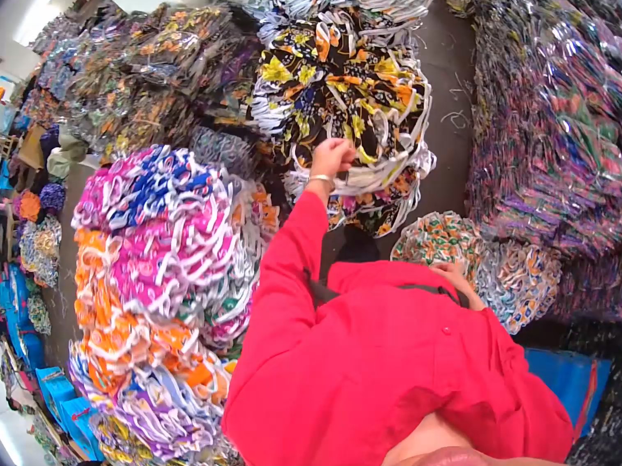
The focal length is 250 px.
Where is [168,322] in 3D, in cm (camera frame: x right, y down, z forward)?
(-33.1, 20.7, 49.3)

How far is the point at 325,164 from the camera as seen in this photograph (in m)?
0.454

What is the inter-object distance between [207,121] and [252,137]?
21.0 centimetres

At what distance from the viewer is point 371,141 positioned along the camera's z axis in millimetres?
598

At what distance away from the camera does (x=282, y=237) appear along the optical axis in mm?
396

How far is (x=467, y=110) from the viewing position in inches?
45.24

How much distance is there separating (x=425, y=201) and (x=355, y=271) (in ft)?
3.014

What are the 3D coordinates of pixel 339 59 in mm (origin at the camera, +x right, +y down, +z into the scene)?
(74, -470, 564)

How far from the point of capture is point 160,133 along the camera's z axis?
743 mm

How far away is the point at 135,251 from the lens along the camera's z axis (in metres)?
0.459

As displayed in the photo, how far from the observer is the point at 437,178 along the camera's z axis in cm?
120.3

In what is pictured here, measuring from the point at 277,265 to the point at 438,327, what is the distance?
23.4 cm

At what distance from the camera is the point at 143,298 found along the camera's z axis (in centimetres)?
43.5

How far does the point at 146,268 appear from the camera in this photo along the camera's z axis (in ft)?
1.428

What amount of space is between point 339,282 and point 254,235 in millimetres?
393

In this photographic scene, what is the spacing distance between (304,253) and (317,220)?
0.212 ft

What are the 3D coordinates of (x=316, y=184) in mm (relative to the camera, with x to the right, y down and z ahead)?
(9, -84, 433)
